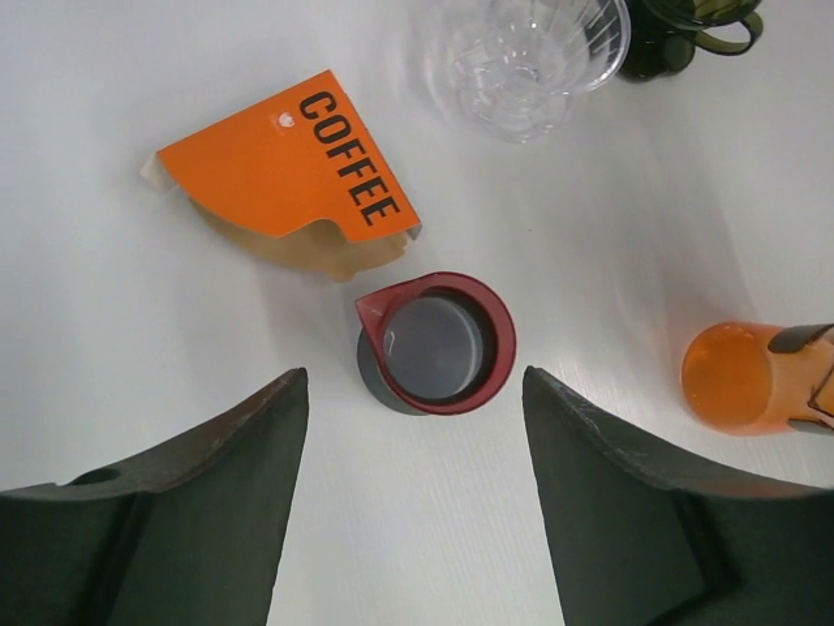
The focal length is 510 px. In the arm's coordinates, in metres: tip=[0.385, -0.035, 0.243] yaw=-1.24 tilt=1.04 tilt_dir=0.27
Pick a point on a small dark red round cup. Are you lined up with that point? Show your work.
Small dark red round cup: pixel (435, 352)
Going straight down, the gripper lands at: (395, 386)
Offset right in the image ≈ 0.034 m
Offset up in the image ≈ 0.025 m
Image right, in the arm's axes = (cos(yaw), sin(yaw)) = (cos(-1.24), sin(-1.24)) = (0.325, -0.946)
Image up, in the arm's axes = (-sin(yaw), cos(yaw)) = (0.946, 0.325)
Move = offset right × image right + offset up × image up = 0.034 × (0.325, -0.946) + 0.025 × (0.946, 0.325) = (0.035, -0.024) m
New position = tip + move = (0.385, -0.035) + (0.035, -0.024) = (0.420, -0.059) m
Length of the move = √(0.035² + (-0.024)²) = 0.042 m
Lined up (within 0.02 m)? 0.042 ≥ 0.02, so no
